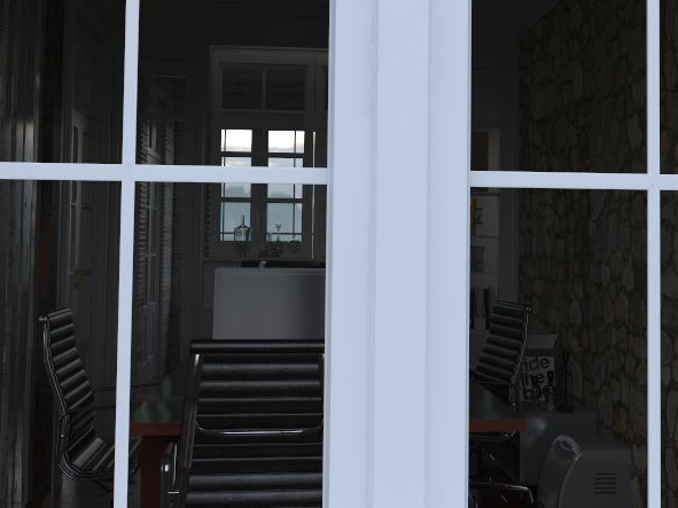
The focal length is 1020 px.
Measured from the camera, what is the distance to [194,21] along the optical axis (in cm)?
688

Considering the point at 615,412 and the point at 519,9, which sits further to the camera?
the point at 519,9

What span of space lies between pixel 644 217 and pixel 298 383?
7.02 ft

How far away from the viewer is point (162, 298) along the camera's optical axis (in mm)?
10020

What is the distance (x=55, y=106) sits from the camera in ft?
17.6

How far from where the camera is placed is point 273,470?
319 cm

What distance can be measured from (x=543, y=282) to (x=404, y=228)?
5140 millimetres

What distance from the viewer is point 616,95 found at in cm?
490

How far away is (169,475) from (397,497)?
1884mm

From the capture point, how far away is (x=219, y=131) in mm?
7304

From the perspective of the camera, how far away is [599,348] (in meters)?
5.18

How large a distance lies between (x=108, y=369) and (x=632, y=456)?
12.0 ft

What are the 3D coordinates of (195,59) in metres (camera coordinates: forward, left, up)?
(6.93, 0.97, 1.33)

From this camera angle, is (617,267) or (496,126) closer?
(617,267)

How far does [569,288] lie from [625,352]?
0.98 metres

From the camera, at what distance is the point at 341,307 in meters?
1.38

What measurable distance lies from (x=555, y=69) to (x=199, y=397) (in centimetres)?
377

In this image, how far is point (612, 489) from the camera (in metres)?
4.69

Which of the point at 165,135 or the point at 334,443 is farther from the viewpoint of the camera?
the point at 165,135

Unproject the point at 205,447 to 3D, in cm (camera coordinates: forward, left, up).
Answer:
(315, 40, -58)

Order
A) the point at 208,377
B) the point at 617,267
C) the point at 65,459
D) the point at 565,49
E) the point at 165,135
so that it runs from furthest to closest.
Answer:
the point at 165,135 → the point at 565,49 → the point at 617,267 → the point at 65,459 → the point at 208,377

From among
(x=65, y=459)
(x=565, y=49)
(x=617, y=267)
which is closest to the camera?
(x=65, y=459)

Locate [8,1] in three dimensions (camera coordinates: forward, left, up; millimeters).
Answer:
(4587, 1474, 1130)
